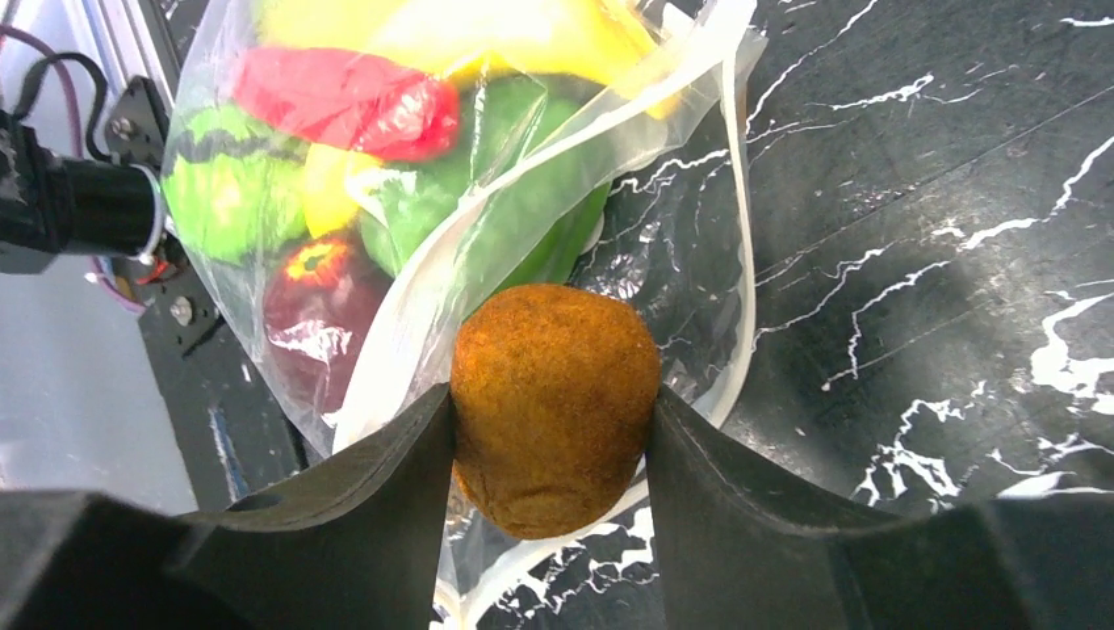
Can you tell whether the brown fruit at (555,360) is broader than 2.1 cm? (yes/no)
yes
Given the brown fruit at (555,360) and the bag, return the one closer to the camera.
the brown fruit
How far is the dark red round fruit at (326,289) from where the picture was taken? In cm, please.
20.6 cm
